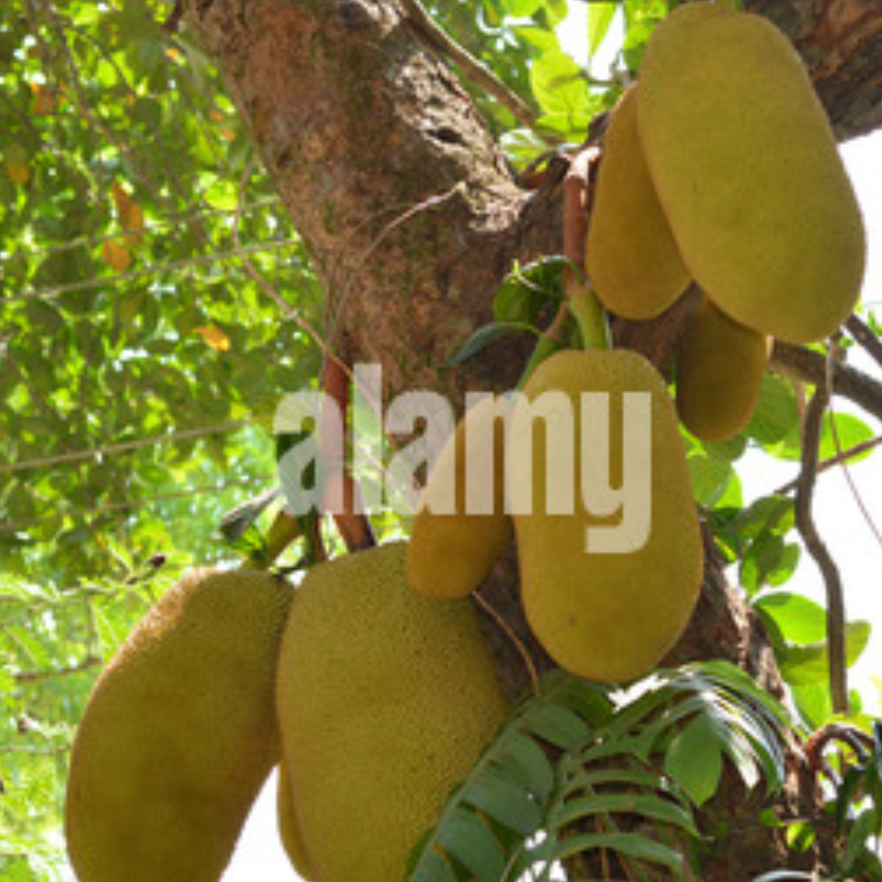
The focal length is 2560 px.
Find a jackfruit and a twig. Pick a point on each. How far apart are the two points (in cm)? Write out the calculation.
Jackfruit: at (379, 729), depth ≈ 249.2 cm
Twig: at (817, 540), depth ≈ 303.6 cm
Offset in the image plane ≈ 53.0 cm
Depth offset = 303.6 - 249.2 = 54.4 cm
Distance = sqrt(offset in the image plane^2 + depth offset^2) = sqrt(53.0^2 + 54.4^2) = 75.9 cm
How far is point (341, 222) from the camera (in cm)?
275.1
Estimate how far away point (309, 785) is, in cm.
252.3
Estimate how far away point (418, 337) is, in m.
2.671
